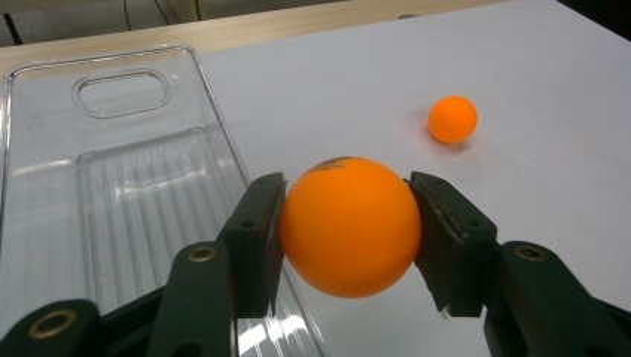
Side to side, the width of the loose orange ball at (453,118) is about 38 mm.
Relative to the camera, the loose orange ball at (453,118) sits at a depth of 263 mm.
